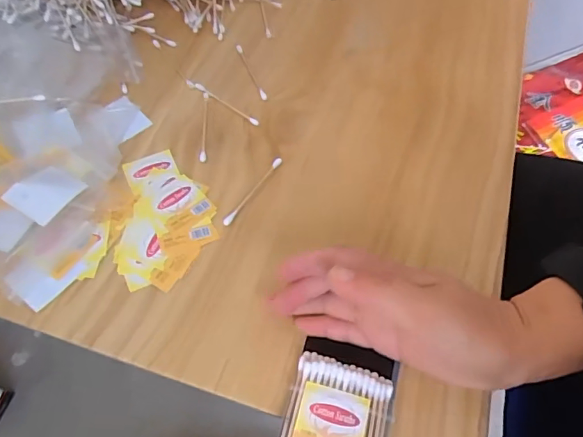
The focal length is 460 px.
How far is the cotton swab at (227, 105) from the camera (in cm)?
39.6
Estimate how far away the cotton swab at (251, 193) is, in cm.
35.3
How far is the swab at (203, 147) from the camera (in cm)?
38.3
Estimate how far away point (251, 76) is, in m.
0.415
